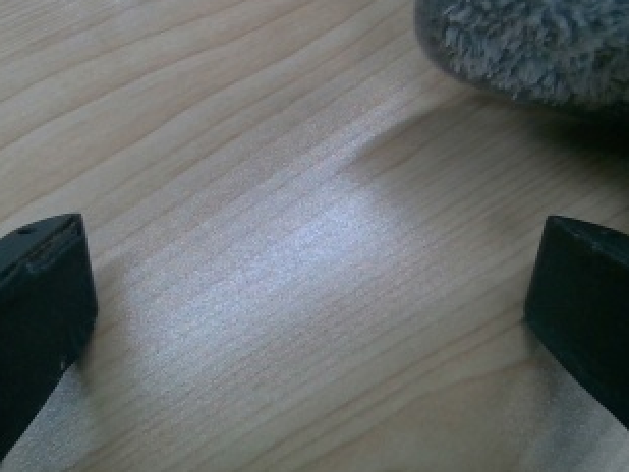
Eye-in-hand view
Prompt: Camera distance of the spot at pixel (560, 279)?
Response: 8.2 centimeters.

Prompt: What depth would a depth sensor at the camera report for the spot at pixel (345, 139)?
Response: 11.5 centimeters.

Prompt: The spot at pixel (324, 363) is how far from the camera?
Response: 9.4 centimeters.

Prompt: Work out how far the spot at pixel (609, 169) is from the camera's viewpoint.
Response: 11.8 centimeters.

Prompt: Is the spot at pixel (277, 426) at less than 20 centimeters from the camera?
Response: Yes.

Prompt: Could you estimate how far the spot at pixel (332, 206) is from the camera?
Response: 10.8 centimeters.

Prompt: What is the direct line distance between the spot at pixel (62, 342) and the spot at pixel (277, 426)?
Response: 4.4 centimeters.

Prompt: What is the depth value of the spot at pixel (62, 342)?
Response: 7.2 centimeters.

